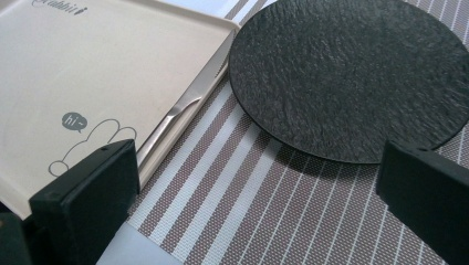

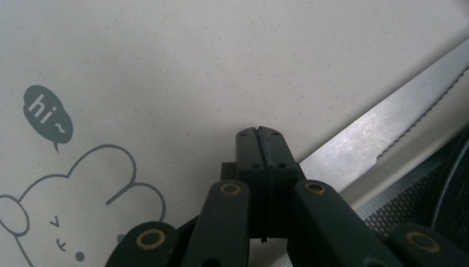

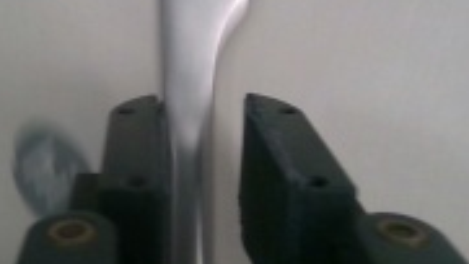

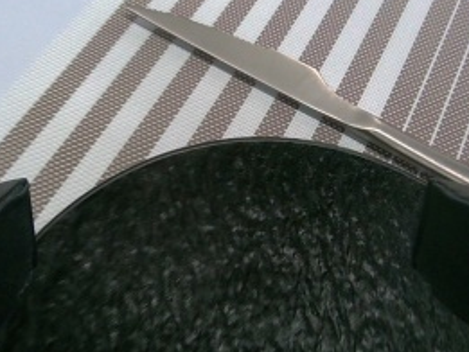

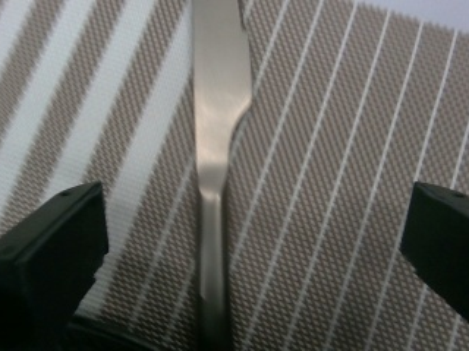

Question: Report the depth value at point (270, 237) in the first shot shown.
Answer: The camera is 17.5 centimeters from point (270, 237) in the first shot shown.

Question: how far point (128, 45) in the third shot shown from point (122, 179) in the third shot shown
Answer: 7.1 centimeters or so.

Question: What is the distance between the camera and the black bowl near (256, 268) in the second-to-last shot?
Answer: 14.1 centimeters from the camera.

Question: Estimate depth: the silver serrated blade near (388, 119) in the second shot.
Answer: Estimated at 11.0 centimeters.

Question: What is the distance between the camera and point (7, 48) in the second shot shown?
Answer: Roughly 12.2 centimeters.

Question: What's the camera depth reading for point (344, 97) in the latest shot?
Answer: I'd say 11.8 centimeters.

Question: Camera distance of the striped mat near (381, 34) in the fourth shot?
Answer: Around 20.6 centimeters.

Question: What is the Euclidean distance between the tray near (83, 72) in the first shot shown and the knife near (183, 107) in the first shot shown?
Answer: Roughly 14.0 centimeters.

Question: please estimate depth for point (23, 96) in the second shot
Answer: Somewhere near 12.2 centimeters.

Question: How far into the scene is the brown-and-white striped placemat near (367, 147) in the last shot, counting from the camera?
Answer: Somewhere near 11.6 centimeters.

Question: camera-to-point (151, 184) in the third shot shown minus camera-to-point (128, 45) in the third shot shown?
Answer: Approximately -6.5 centimeters.

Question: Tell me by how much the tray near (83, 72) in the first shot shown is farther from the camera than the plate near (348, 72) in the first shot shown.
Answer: The tray near (83, 72) in the first shot shown is 5.1 centimeters farther back.

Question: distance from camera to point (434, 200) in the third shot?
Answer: 13.6 centimeters from the camera.

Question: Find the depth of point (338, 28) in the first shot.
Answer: Roughly 25.2 centimeters from the viewpoint.

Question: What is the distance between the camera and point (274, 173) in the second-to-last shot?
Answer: 14.8 centimeters from the camera.

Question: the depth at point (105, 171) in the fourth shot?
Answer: The depth is 15.9 centimeters.

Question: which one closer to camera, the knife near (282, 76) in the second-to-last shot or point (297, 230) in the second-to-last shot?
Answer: Point (297, 230) in the second-to-last shot, it seems.

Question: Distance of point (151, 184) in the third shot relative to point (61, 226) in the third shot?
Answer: It's about 1.2 centimeters.

